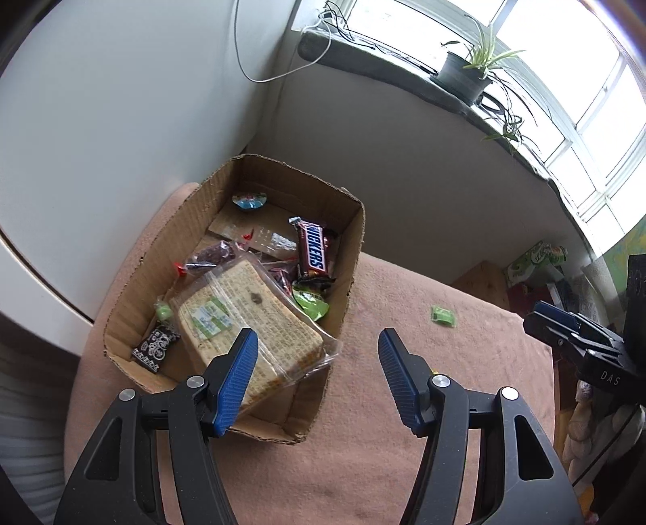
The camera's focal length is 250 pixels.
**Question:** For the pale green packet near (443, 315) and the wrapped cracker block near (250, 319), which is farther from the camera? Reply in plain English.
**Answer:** I think the pale green packet.

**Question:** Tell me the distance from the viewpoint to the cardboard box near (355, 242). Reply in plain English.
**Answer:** 25.8 centimeters or so.

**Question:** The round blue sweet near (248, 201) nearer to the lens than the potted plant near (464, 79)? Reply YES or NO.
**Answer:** YES.

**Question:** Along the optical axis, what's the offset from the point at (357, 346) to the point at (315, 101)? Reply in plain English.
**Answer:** About 26.7 centimeters.

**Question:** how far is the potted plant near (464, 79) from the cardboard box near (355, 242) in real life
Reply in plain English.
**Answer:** About 60.2 centimeters.

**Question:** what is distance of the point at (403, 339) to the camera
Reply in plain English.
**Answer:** Looks like 28.0 centimeters.

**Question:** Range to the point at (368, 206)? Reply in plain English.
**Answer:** The camera is 78.5 centimeters from the point at (368, 206).

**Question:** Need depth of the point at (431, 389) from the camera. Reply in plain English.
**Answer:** Around 7.0 centimeters.

